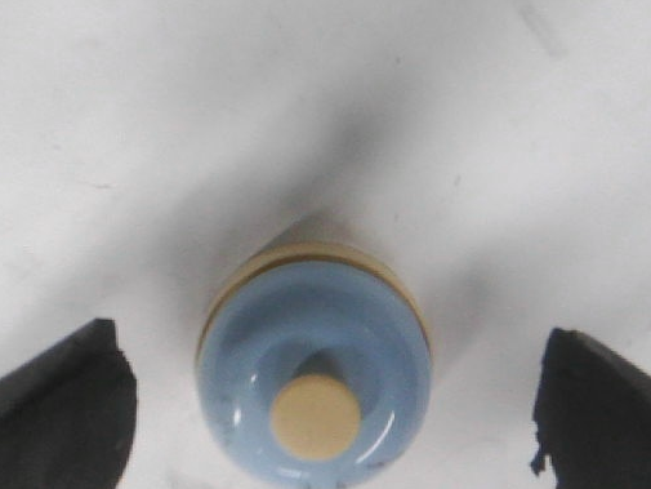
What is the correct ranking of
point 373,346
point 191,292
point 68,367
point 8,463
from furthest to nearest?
point 191,292
point 373,346
point 68,367
point 8,463

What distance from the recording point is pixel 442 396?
0.560ft

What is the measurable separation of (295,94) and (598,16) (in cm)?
7.7

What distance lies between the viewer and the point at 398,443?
13.7 centimetres

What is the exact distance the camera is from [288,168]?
6.22 inches

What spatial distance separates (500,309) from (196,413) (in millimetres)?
84

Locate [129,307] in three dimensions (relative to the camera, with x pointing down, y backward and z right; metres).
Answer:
(0.016, -0.162, -0.049)

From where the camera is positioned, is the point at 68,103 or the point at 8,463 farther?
the point at 68,103

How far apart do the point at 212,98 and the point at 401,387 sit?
3.18 inches

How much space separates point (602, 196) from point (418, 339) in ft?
0.21

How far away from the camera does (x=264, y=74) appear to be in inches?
6.02

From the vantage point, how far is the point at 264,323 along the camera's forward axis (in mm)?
141

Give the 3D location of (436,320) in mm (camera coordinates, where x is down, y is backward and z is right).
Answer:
(20, -167, 29)

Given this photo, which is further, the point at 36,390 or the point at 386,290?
the point at 386,290

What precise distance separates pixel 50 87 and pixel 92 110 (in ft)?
0.03

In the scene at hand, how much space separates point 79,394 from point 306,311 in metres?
0.06

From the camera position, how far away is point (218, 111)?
154mm

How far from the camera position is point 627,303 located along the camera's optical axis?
169 millimetres

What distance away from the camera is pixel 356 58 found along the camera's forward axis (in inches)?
6.05

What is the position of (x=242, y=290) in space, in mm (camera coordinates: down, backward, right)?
(11, -148, -19)

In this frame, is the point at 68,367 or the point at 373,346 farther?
the point at 373,346

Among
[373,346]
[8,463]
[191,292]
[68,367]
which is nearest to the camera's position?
[8,463]

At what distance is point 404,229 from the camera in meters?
0.16
